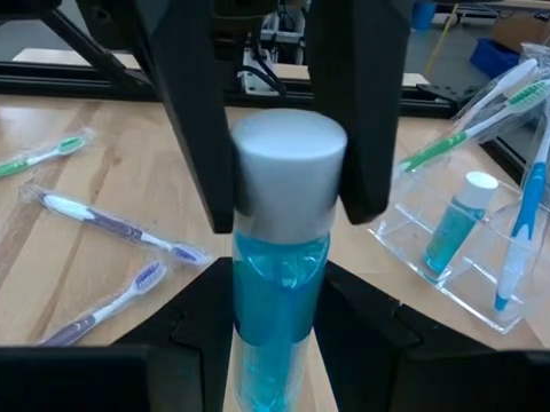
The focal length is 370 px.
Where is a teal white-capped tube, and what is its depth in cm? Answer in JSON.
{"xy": [290, 141], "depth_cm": 6.8}
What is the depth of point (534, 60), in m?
0.276
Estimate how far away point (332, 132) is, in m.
0.072
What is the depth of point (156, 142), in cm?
45.8
